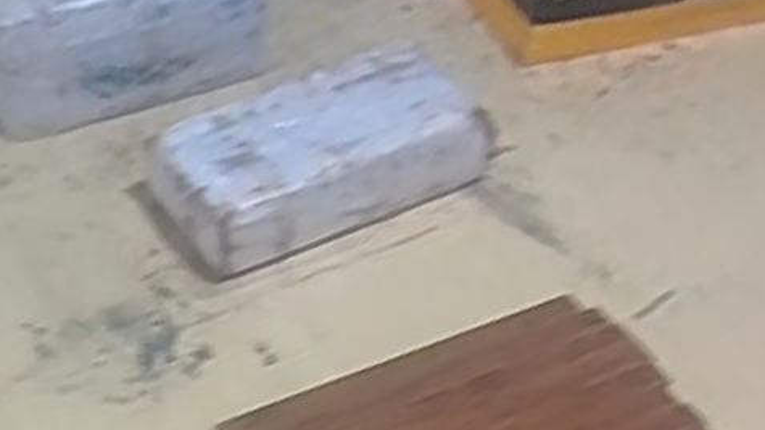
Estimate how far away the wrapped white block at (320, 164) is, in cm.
76.2
